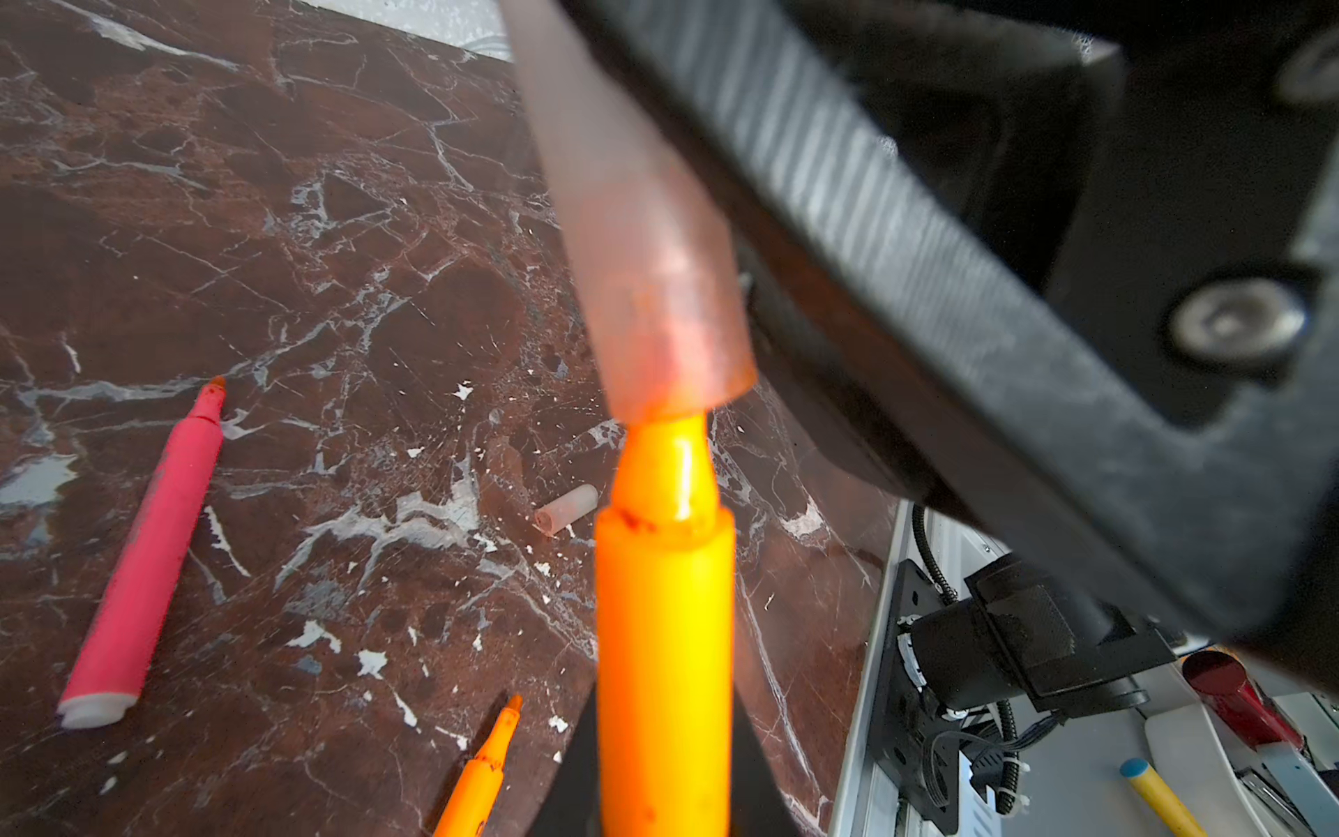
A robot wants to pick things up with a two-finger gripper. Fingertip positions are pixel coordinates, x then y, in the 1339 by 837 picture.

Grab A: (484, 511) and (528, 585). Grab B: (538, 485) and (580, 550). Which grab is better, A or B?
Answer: B

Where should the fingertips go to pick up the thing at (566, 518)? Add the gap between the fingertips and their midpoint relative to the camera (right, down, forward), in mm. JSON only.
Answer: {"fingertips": [[525, 524], [604, 497]], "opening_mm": 55, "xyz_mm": [-58, 51, 273]}

